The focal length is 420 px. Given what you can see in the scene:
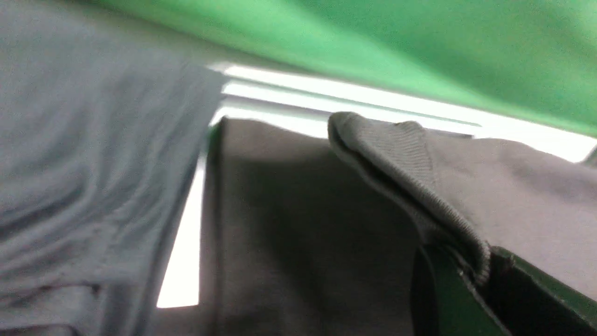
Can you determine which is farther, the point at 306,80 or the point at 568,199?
the point at 568,199

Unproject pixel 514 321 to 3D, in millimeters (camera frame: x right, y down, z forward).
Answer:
(46, 32, 92)

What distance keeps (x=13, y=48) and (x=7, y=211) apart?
0.041 meters

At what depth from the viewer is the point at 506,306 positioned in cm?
9.5

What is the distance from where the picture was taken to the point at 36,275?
3.83 inches

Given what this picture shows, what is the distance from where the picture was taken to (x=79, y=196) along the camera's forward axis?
10.5 cm

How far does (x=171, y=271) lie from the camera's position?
0.512ft

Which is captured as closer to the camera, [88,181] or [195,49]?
[88,181]

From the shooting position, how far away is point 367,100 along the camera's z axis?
0.743 feet

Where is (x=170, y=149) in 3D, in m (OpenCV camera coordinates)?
(-0.038, -0.007, 0.125)

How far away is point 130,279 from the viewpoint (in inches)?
4.35

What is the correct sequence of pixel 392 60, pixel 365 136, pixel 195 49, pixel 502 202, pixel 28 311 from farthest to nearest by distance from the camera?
pixel 502 202 → pixel 392 60 → pixel 195 49 → pixel 365 136 → pixel 28 311

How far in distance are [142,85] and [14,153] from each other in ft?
0.129

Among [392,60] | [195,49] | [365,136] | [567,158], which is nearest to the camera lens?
[365,136]

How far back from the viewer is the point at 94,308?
10.8 cm

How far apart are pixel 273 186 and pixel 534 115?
8.72 inches

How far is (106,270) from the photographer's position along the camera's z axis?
0.106 m

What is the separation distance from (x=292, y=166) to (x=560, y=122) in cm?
24.8

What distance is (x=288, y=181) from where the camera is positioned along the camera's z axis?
0.619 ft

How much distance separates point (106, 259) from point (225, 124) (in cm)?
8.3

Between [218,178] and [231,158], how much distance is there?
0.010 meters

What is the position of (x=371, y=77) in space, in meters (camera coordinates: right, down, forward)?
(0.037, -0.050, 0.218)

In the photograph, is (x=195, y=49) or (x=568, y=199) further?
(x=568, y=199)
